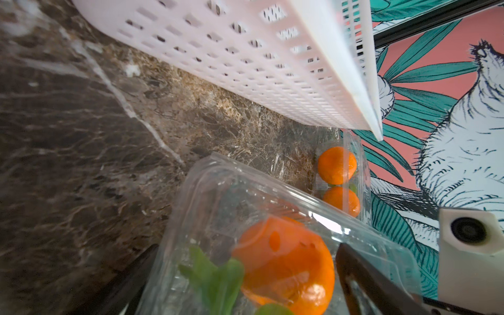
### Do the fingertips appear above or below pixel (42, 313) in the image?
In the image, the fingertips are above pixel (42, 313).

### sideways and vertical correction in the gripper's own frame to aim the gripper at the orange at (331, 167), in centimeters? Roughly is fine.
The sideways and vertical offset from the gripper's axis to the orange at (331, 167) is 14 cm right and 7 cm down.

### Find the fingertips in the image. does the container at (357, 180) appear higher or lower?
In the image, the container at (357, 180) appears higher than the fingertips.

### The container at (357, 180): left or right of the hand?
My answer: right.

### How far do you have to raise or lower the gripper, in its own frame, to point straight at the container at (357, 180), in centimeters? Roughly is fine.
In the gripper frame, the vertical correction needed to align with the container at (357, 180) is 9 cm down.

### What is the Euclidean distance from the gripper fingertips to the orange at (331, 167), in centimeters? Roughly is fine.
The fingertips are 25 cm from the orange at (331, 167).

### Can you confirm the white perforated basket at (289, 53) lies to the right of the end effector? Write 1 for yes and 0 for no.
1

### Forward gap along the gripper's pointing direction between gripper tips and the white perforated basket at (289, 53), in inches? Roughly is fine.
Roughly 1 in ahead of the tips.

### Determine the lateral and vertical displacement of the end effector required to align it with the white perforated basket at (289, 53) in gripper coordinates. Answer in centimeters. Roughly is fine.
Aligning the claw with the white perforated basket at (289, 53) in the gripper frame takes 2 cm right and 9 cm up.

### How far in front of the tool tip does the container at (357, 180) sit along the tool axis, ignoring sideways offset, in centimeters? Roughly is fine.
19 cm ahead.

